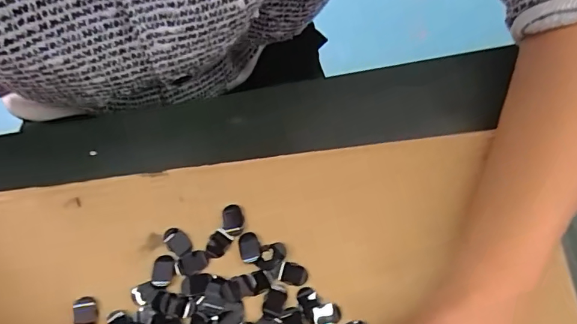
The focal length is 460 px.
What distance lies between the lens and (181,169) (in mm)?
307

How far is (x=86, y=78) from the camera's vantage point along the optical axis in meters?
0.294

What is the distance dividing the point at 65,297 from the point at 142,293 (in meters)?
0.048

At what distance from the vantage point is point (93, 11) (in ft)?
0.907

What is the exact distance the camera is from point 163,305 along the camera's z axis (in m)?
0.278

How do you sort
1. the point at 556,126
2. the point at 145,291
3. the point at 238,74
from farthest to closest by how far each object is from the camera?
1. the point at 238,74
2. the point at 145,291
3. the point at 556,126

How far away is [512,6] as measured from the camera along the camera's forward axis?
0.954ft

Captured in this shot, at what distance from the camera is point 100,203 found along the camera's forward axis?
302 millimetres

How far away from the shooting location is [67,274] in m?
0.291

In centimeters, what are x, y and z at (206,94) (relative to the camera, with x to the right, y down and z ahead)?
(-7.9, -6.5, 45.6)

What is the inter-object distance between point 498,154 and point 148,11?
22.4 centimetres

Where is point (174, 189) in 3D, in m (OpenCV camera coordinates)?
(-0.074, 0.018, 0.303)

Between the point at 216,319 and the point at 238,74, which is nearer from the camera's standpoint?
the point at 216,319

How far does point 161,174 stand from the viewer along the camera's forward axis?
0.305m

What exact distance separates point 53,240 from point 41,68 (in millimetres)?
107

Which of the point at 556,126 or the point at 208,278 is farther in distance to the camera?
the point at 208,278

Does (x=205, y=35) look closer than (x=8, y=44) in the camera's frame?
No

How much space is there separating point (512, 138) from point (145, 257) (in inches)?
9.26

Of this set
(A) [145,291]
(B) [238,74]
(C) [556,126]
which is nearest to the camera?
(C) [556,126]

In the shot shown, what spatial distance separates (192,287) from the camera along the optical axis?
283 mm

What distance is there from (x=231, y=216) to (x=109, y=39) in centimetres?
13.0

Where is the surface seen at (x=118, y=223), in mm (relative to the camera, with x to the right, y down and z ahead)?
(-108, 39, 298)

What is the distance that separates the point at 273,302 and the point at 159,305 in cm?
6.8
